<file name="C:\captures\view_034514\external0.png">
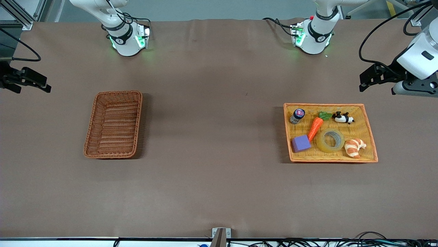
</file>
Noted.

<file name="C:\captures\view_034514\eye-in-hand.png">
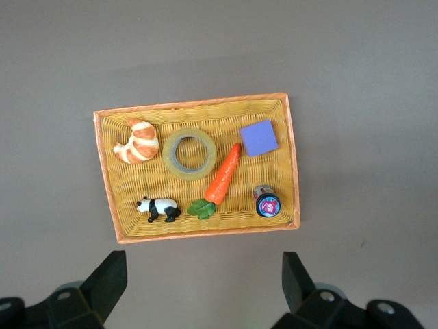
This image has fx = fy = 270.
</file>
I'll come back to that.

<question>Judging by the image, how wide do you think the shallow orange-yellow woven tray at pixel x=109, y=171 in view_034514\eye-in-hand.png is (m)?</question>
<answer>0.279 metres.</answer>
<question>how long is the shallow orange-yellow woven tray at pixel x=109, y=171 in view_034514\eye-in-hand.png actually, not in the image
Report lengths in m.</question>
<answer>0.397 metres.</answer>
